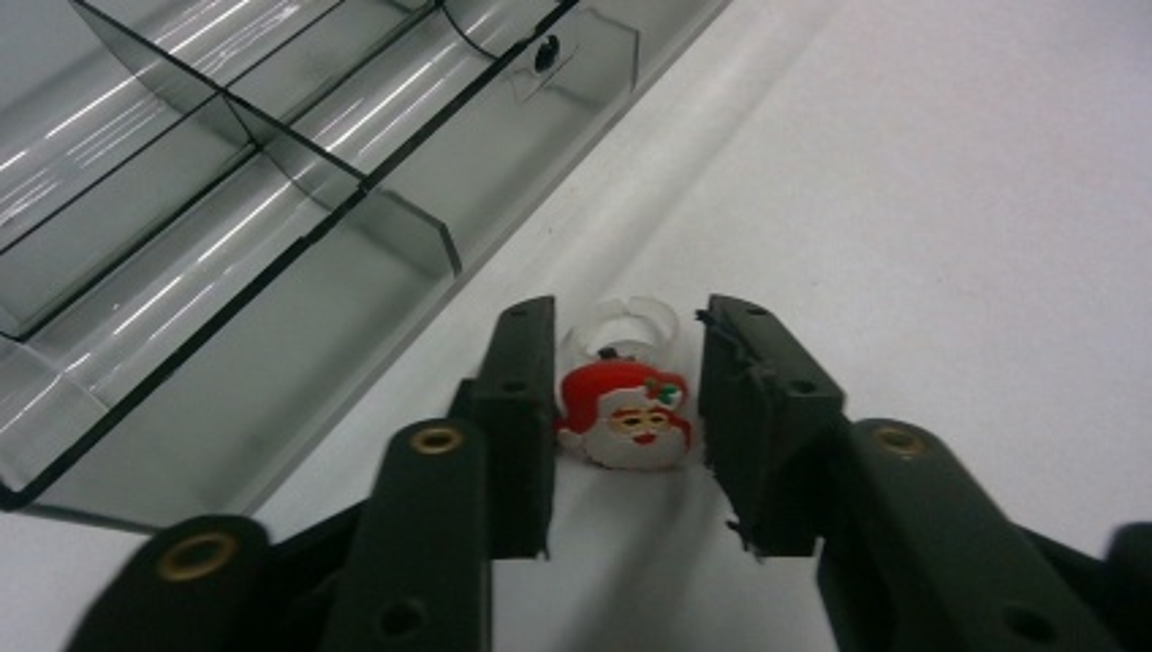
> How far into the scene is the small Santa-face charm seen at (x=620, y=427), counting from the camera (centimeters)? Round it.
It's roughly 9 cm from the lens.
